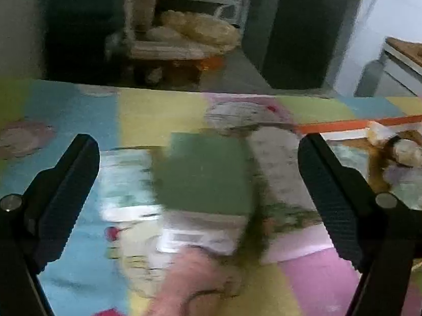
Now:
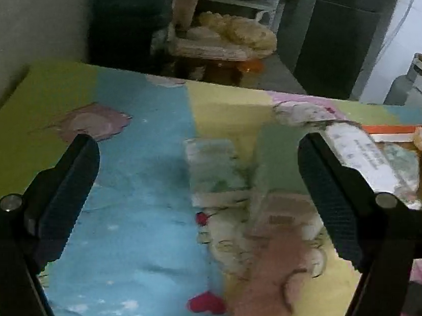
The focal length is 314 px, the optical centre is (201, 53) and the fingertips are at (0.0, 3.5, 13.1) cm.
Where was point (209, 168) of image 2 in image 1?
[119, 182]
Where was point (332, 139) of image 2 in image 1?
[254, 146]
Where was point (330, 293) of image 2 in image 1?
[253, 312]
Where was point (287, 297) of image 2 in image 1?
out of view
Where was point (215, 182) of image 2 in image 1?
[123, 197]
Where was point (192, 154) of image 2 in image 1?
[107, 167]
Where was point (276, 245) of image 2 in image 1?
[186, 262]
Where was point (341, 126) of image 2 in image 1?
[268, 130]
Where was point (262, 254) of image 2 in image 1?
[171, 272]
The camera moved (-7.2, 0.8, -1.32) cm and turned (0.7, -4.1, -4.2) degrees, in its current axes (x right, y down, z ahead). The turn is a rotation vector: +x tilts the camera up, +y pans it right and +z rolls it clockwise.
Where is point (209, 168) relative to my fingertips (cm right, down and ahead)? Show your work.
In image 1: (119, 182)
Lens distortion: too large to triangulate
Estimated depth ≈ 27.9 cm
Right of the camera ≈ 0.8 cm
Down from the camera ≈ 10.8 cm
Offset = (right, down, depth) − fingertips = (0.8, 10.8, 27.9) − (0.0, 3.5, 13.1) = (0.8, 7.3, 14.8) cm
If I closed now, would that point be between the fingertips? no
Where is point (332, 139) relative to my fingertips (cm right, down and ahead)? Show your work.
In image 1: (254, 146)
Lens distortion: too large to triangulate
Estimated depth ≈ 29.7 cm
Right of the camera ≈ 13.7 cm
Down from the camera ≈ 9.0 cm
Offset = (right, down, depth) − fingertips = (13.7, 9.0, 29.7) − (0.0, 3.5, 13.1) = (13.7, 5.5, 16.6) cm
If I closed now, would that point be between the fingertips? no
